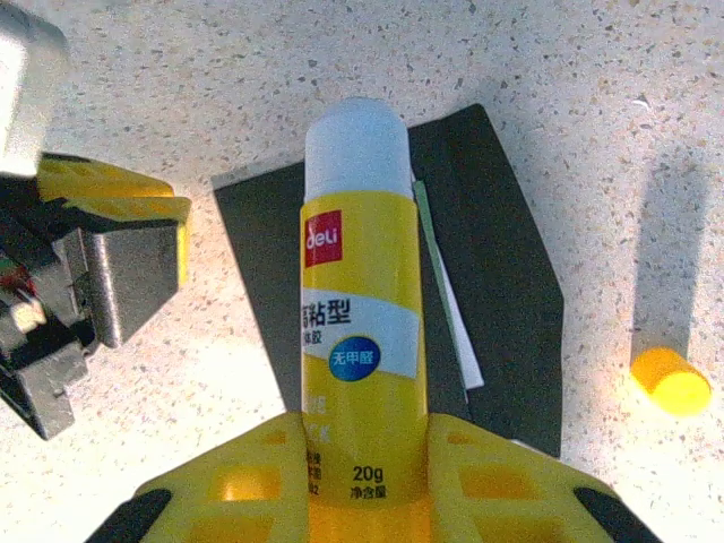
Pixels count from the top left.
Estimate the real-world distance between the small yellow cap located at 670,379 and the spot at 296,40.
237 millimeters
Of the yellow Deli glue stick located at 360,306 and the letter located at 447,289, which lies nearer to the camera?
the yellow Deli glue stick
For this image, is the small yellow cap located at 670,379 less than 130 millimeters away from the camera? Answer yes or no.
no
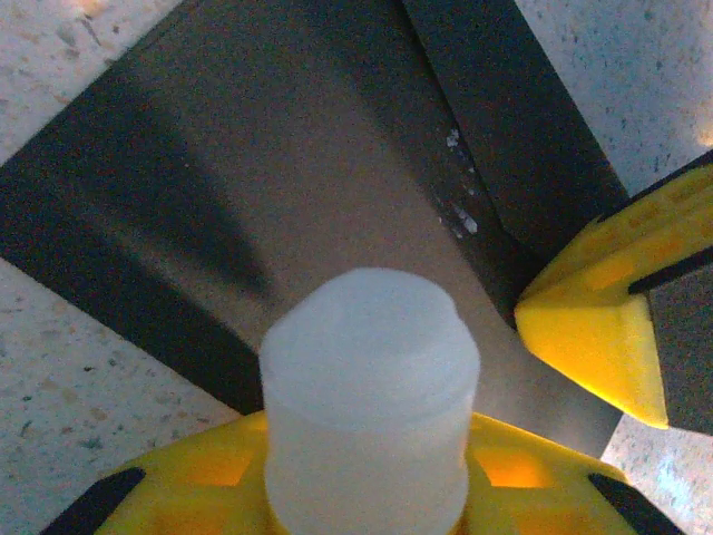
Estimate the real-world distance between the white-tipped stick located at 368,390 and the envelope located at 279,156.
63 millimeters
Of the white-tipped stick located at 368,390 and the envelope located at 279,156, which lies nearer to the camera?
the white-tipped stick
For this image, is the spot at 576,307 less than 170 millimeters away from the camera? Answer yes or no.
yes
